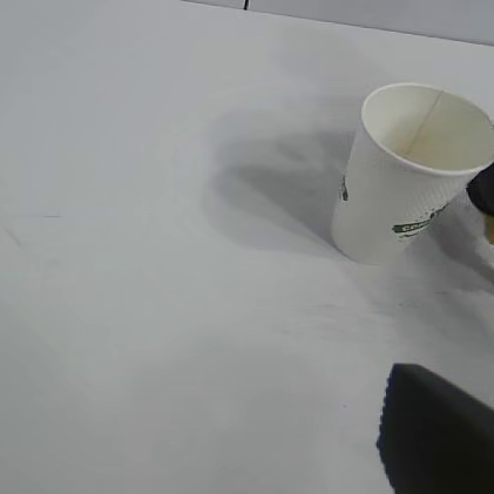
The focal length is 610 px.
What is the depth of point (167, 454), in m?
0.370
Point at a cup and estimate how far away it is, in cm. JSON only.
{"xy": [424, 141], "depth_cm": 45.1}
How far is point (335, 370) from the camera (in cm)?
41.7
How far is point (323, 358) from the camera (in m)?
0.421
